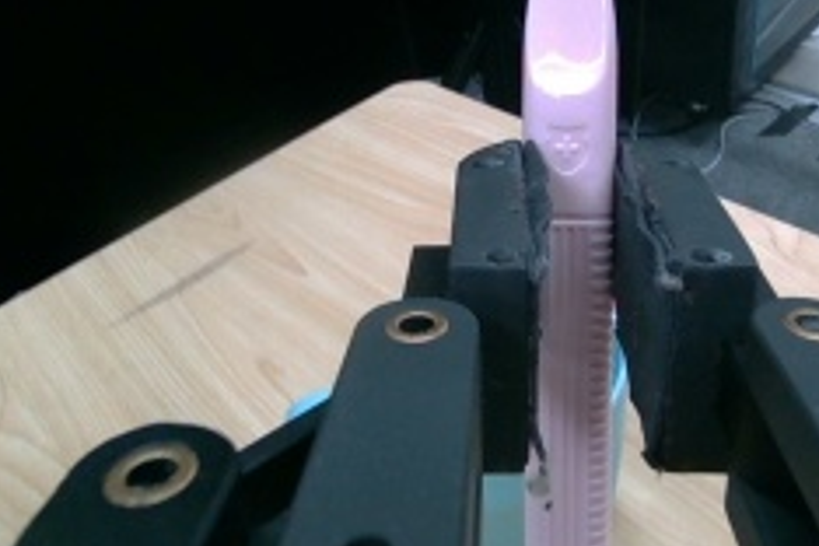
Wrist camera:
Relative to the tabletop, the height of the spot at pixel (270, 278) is 0 mm.
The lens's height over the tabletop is 295 mm.
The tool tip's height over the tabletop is 223 mm.
